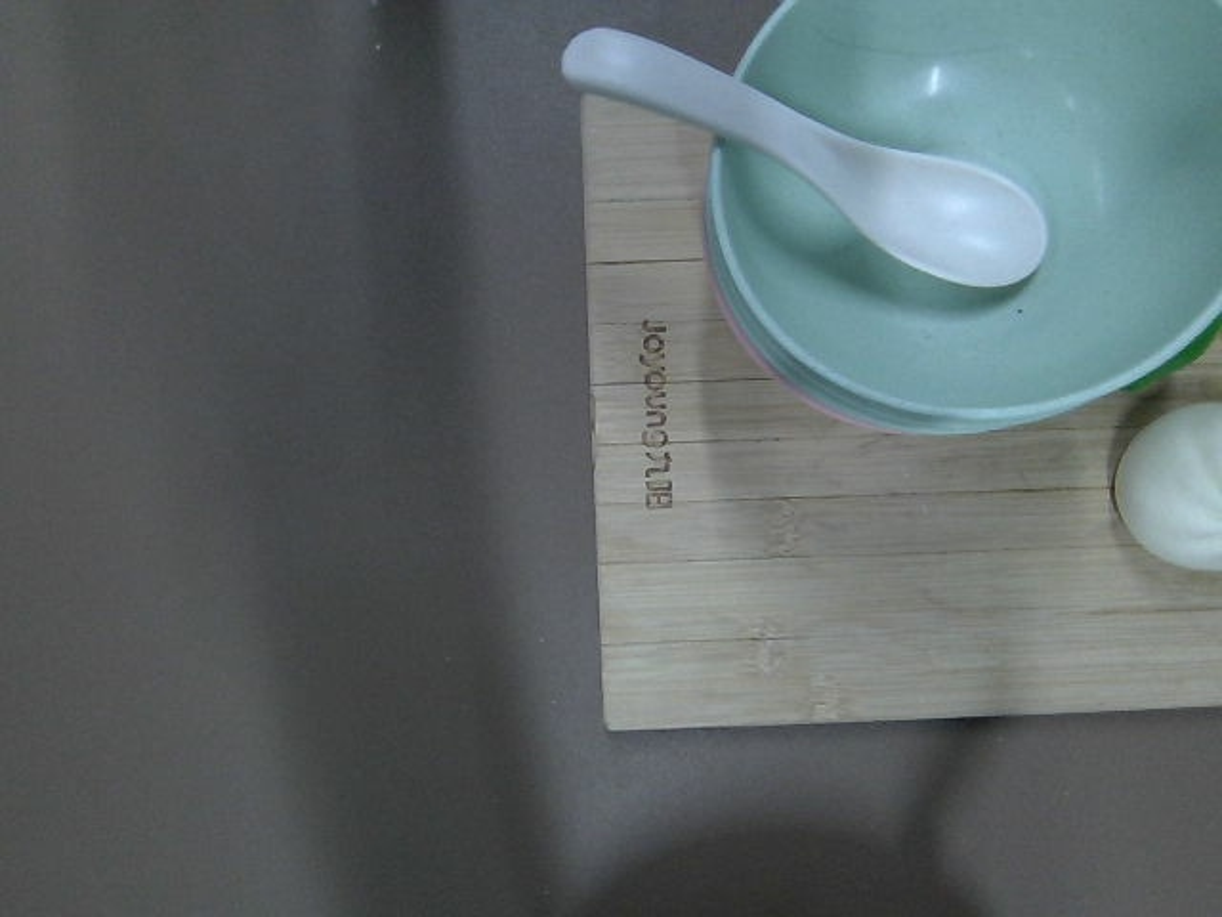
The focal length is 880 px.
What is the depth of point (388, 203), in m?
0.341
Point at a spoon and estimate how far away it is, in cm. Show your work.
Location: (957, 220)
Edge pixels: (563, 69), (1042, 254)
Apparent size = sqrt((1042 - 563)^2 + (254 - 69)^2) = 513 px
Physical size ≈ 15.2 cm
Depth = focal length * physical size / apparent size = 880 * 15.2 / 513 = 26.1 cm
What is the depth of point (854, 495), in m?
0.338
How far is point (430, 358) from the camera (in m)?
0.343
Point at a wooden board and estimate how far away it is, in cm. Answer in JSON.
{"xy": [808, 568], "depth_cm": 33.9}
